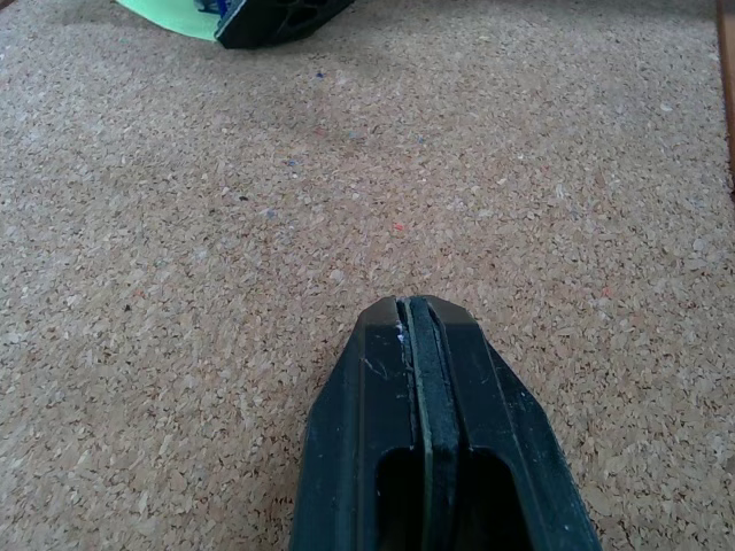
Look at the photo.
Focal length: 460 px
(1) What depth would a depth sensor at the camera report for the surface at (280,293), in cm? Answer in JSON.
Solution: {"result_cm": 11.0}
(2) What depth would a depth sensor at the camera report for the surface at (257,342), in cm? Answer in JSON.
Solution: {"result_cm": 10.3}
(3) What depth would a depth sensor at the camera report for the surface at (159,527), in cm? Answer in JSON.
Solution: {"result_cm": 8.3}
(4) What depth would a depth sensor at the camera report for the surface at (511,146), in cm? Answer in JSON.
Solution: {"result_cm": 13.7}
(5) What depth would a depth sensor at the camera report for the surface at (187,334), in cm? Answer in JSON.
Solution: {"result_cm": 10.4}
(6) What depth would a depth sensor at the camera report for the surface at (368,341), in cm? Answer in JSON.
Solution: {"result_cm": 7.5}
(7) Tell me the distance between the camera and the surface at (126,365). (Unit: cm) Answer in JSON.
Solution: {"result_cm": 10.0}
